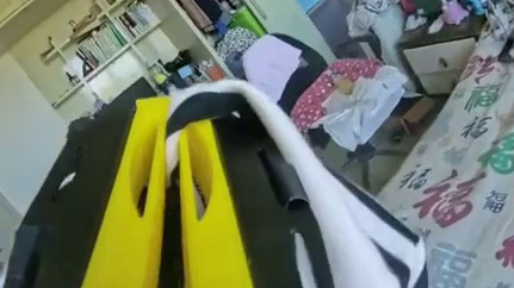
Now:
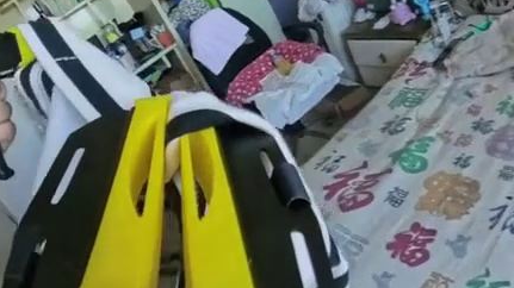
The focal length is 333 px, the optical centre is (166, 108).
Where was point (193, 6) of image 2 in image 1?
[239, 37]
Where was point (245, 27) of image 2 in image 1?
[297, 51]
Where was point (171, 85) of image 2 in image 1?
hidden
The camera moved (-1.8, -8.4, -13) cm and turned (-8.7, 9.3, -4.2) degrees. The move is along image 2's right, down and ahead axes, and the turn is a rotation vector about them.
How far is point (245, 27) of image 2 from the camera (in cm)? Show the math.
Same point in image 1: (297, 51)
Lens distortion: too large to triangulate
Estimated depth ≈ 209.3 cm
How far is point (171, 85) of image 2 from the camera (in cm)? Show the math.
Same point in image 1: hidden, so can't triangulate
Estimated depth ≈ 270.2 cm
